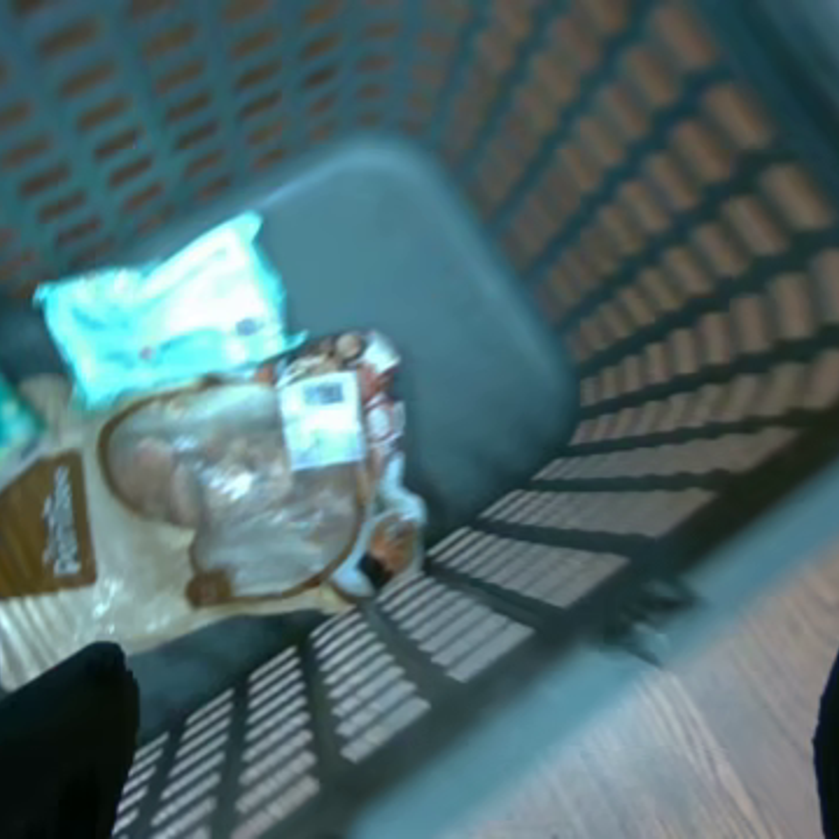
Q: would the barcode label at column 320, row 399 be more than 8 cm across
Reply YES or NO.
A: NO
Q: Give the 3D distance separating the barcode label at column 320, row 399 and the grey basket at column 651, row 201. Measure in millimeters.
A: 193 mm
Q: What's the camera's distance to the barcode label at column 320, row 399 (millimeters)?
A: 405 mm
